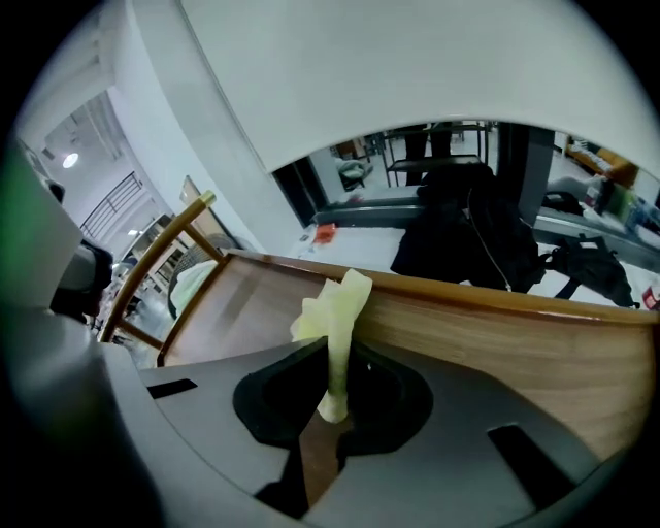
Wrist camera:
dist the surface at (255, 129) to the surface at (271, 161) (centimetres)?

Around 14.1 centimetres, point to point.

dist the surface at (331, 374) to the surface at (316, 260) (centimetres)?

Around 56.0 centimetres, point to point.

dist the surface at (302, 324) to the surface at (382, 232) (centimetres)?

Around 55.3 centimetres, point to point.

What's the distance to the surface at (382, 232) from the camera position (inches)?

Approximately 23.9 inches.

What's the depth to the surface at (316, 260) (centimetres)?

It's 64.0 centimetres away.

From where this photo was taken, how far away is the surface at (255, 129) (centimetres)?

The depth is 44.0 centimetres.

